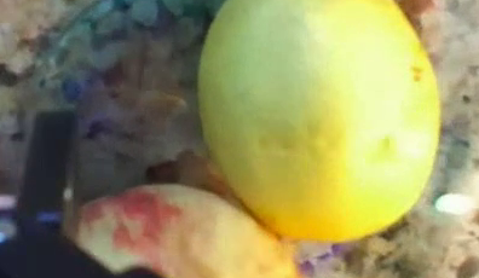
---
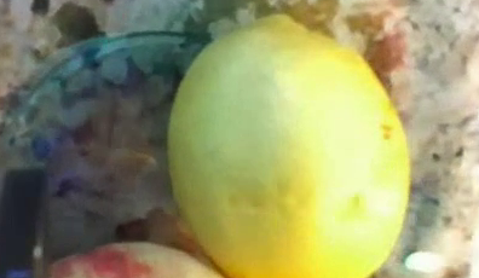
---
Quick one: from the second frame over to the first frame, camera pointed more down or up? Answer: down
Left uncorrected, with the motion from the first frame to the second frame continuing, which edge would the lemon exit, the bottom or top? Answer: bottom
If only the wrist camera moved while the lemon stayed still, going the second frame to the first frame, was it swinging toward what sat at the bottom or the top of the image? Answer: the bottom
